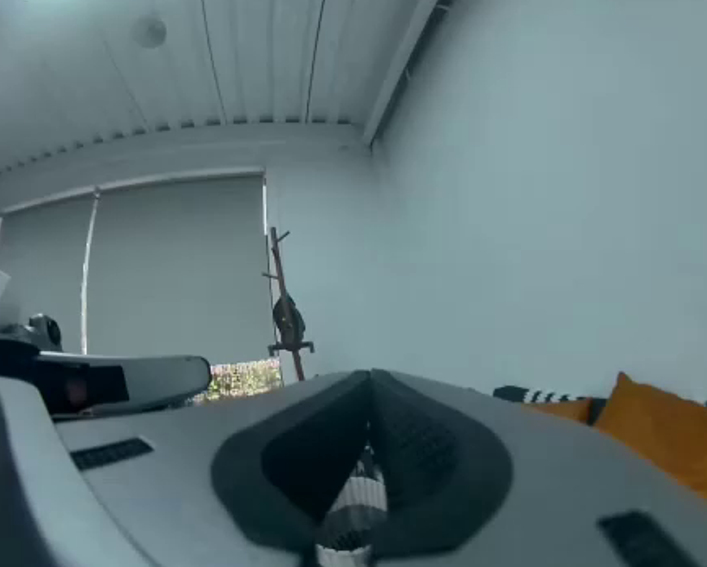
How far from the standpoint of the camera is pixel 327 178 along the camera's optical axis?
1.998 metres

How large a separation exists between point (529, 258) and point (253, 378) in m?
2.005

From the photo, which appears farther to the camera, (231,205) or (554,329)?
(231,205)

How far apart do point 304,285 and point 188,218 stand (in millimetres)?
1156

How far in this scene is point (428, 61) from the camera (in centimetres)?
115.4

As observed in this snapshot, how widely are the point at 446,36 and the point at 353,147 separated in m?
1.287

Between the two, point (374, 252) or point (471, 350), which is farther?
point (374, 252)

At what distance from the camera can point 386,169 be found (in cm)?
196.5

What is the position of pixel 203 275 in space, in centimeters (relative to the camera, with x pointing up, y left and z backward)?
(4.1, 117.2, -178.1)

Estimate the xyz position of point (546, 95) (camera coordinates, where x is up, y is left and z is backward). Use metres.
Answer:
(0.669, -0.705, -0.590)

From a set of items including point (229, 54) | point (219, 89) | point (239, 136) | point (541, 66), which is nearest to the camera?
point (541, 66)

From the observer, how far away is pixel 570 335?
2.357ft

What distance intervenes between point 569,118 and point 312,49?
163.1 centimetres

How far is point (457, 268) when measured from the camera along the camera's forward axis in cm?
130.8

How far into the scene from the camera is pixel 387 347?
1.799 metres

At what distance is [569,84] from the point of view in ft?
1.609

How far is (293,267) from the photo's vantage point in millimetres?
1821

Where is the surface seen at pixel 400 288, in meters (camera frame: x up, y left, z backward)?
(-0.042, -0.368, -1.903)

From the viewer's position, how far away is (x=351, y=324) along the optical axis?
1805mm

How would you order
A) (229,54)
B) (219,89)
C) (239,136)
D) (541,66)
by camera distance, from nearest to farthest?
(541,66) < (229,54) < (219,89) < (239,136)

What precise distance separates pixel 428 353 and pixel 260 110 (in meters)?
2.359

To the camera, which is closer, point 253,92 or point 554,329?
point 554,329

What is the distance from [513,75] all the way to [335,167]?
5.238ft
